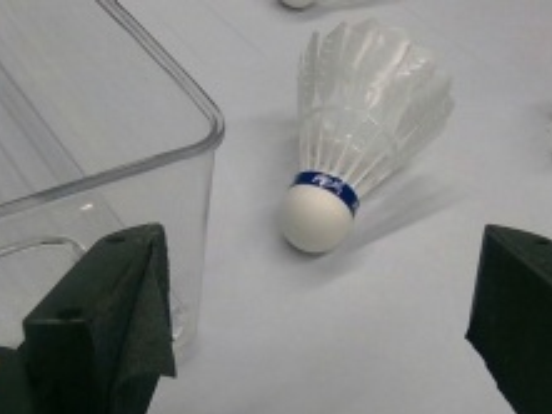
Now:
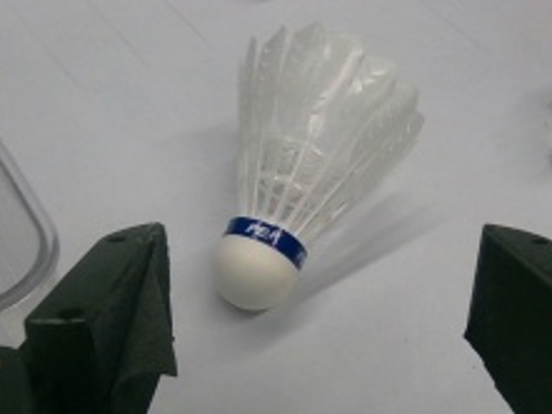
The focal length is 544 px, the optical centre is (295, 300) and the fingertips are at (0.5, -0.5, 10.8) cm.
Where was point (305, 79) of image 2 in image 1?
[362, 61]
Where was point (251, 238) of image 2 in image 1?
[317, 186]
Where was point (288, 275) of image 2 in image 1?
[346, 221]
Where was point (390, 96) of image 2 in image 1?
[430, 80]
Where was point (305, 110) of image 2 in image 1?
[363, 87]
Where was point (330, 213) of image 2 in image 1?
[377, 176]
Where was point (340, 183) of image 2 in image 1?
[388, 149]
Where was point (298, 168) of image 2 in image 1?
[355, 133]
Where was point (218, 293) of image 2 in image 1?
[283, 237]
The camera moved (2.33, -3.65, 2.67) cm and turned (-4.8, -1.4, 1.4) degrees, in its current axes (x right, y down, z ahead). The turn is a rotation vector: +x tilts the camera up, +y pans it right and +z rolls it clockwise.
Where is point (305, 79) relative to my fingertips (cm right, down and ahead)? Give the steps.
Match in image 1: (362, 61)
Lens distortion: small
With the camera's turn undone = (362, 61) rotated by (4.8, 1.4, -1.4) degrees = (372, 2)
Shift in y = 2 - 79 = -77 px
Pixels from centre = 2 - 300 = -298 px
Depth = (focal length * move down - pixels from centre * move ahead) / shift = (544 * (-3.65) - (-298) * 2.67) / (-77) = (-1985.6 - (-795.66)) / (-77) = -1189.94 / (-77) = 15.5 cm
Right of the camera = (x - centre x) * depth / focal length = (305 - 295) * 15.5 / 544 = 0.3 cm
Down from the camera = (y - centre y) * depth / focal length = (79 - 300) * 15.5 / 544 = -6.3 cm
Offset = (right, down, depth) - fingertips = (0.3, -6.3, 15.5) - (0.5, -0.5, 10.8) = (-0.2, -5.8, 4.7) cm
If I closed now, would that point be between the fingertips? no
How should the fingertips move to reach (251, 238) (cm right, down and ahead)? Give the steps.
Match in image 1: (317, 186)
Lens distortion: small
With the camera's turn undone = (317, 186) rotated by (4.8, 1.4, -1.4) degrees = (328, 137)
Shift in y = 137 - 238 = -101 px
Pixels from centre = 137 - 300 = -163 px
Depth = (focal length * move down - pixels from centre * move ahead) / shift = (544 * (-3.65) - (-163) * 2.67) / (-101) = (-1985.6 - (-435.21)) / (-101) = -1550.39 / (-101) = 15.4 cm
Right of the camera = (x - centre x) * depth / focal length = (251 - 295) * 15.4 / 544 = -1.2 cm
Down from the camera = (y - centre y) * depth / focal length = (238 - 300) * 15.4 / 544 = -1.8 cm
Offset = (right, down, depth) - fingertips = (-1.2, -1.8, 15.4) - (0.5, -0.5, 10.8) = (-1.7, -1.3, 4.6) cm
If I closed now, would that point be between the fingertips? no
